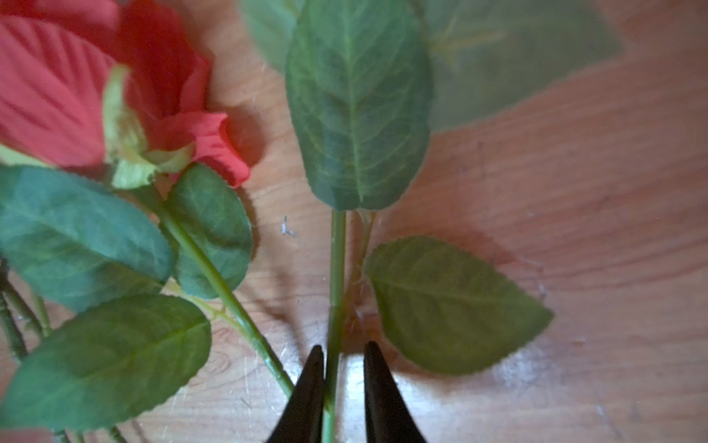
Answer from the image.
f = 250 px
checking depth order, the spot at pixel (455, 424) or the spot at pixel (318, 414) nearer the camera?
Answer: The spot at pixel (318, 414)
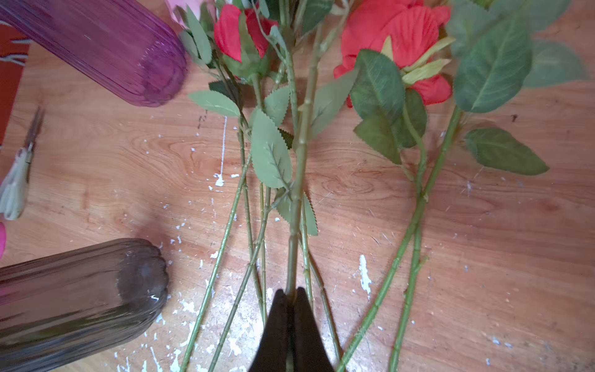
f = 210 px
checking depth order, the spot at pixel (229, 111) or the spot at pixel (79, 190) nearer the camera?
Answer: The spot at pixel (229, 111)
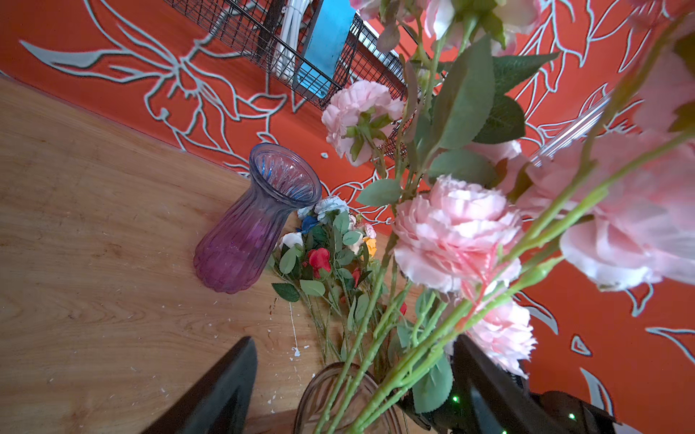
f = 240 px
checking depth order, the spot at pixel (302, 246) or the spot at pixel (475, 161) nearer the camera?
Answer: The spot at pixel (475, 161)
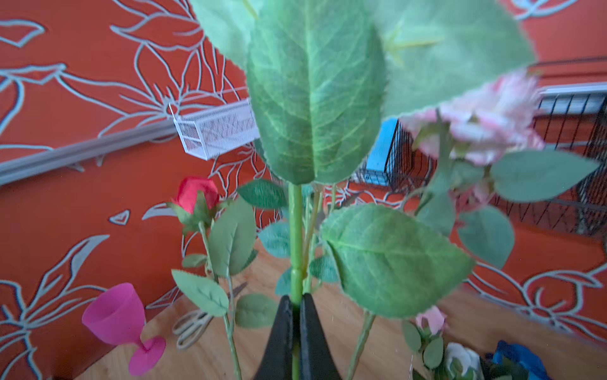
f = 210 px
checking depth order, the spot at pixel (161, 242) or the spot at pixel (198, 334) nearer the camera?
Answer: The spot at pixel (198, 334)
